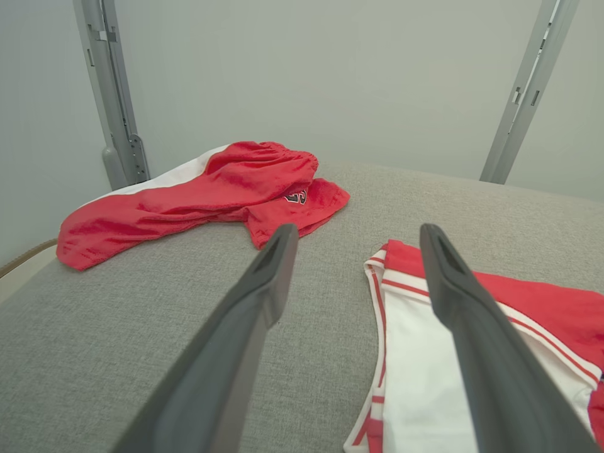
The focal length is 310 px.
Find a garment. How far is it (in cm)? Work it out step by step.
Position in the image: (249, 183)
Edge pixels: (67, 217), (335, 184)
Span in the image = √((335 − 67)² + (217 − 184)²) = 270 px
Real span ≈ 28.7 cm
Distance from the camera = focal length × real span / span in the image = 310 × 28.7 / 270 = 33.0 cm
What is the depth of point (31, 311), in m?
0.225
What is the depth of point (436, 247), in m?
0.092
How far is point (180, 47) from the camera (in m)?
0.729
